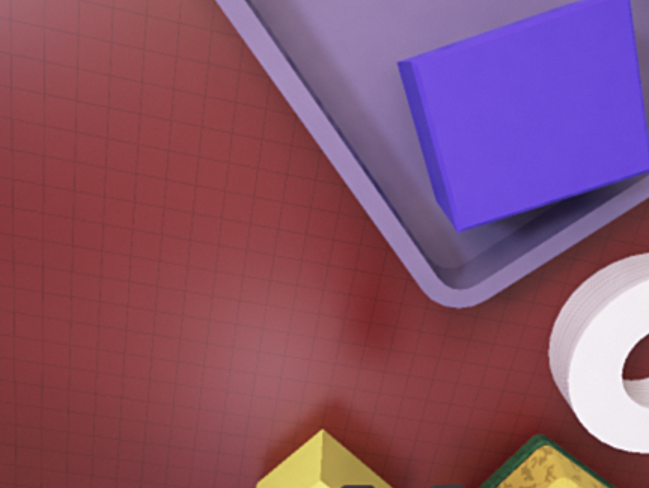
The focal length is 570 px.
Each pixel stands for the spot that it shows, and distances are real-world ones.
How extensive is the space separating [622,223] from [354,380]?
4.12 inches

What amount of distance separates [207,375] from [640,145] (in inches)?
5.97

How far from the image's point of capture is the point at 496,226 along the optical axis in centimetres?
17.7

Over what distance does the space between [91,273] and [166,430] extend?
62 mm

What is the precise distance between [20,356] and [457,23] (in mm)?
175

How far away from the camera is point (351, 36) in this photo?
0.16 m

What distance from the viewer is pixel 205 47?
0.17 meters

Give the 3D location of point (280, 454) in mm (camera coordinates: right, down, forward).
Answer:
(-16, 78, 208)

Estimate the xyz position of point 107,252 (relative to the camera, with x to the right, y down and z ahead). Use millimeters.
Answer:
(-68, 3, 187)

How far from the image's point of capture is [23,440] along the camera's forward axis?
209 mm

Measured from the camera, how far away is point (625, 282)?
0.17 m

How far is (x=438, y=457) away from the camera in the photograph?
207 mm

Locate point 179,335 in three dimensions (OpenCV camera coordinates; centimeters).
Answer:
(-4.8, 3.1, 19.5)

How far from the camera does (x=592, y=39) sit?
0.12 metres

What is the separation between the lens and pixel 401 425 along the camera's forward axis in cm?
20.4

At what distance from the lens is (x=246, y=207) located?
0.595ft
